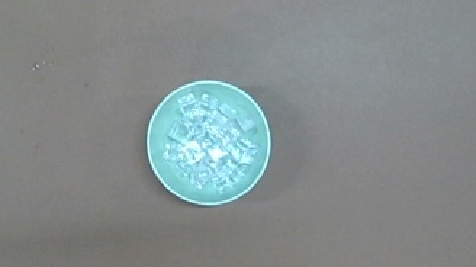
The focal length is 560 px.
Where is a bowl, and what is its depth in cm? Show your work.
Position in the image: (157, 148)
Edges: (208, 80), (208, 205)
Span in pixels = 205 - 80 = 125 px
Physical span ≈ 13.8 cm
Depth = focal length * physical span / span in pixels = 560 * 13.8 / 125 = 61.8 cm
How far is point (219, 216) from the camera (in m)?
0.675
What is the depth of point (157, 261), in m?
0.685
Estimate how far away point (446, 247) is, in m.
0.683
